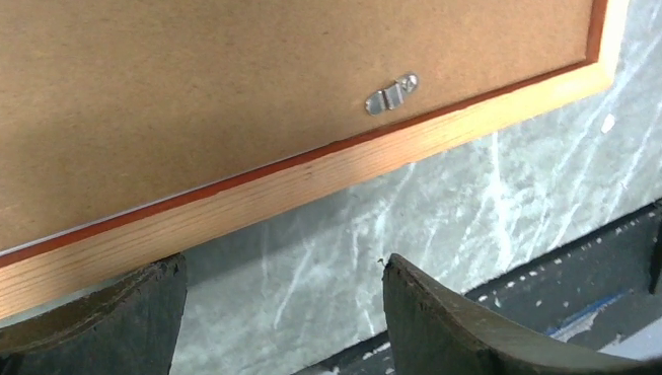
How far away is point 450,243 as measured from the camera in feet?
0.726

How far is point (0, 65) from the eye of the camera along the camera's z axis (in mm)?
102

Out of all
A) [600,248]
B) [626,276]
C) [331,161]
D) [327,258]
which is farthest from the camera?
[626,276]

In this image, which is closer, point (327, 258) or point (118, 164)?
point (118, 164)

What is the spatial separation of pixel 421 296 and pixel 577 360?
1.67 inches

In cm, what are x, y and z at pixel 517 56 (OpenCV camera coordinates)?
(7.3, -5.2, 18.0)

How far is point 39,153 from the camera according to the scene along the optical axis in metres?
0.112

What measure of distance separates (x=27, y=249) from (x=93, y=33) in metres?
0.063

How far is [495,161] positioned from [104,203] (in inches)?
6.82

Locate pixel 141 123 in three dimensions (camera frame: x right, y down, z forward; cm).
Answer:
(-5.4, -1.8, 12.3)

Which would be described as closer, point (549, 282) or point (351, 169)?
point (351, 169)

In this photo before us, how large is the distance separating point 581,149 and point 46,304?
0.866ft

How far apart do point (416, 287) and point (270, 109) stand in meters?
0.070

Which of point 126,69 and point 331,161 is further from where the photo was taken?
point 331,161

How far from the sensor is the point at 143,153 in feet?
0.412

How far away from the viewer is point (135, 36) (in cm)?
11.5

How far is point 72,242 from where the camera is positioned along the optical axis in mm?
120

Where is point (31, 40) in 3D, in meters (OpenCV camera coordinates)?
(-0.074, -0.036, 0.104)

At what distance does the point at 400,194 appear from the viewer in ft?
0.632

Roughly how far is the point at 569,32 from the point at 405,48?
0.084 metres

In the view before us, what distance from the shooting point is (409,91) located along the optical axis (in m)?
0.158

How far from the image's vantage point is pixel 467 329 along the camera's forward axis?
0.083 meters

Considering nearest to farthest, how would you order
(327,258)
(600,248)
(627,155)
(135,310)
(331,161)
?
(135,310) < (331,161) < (327,258) < (627,155) < (600,248)
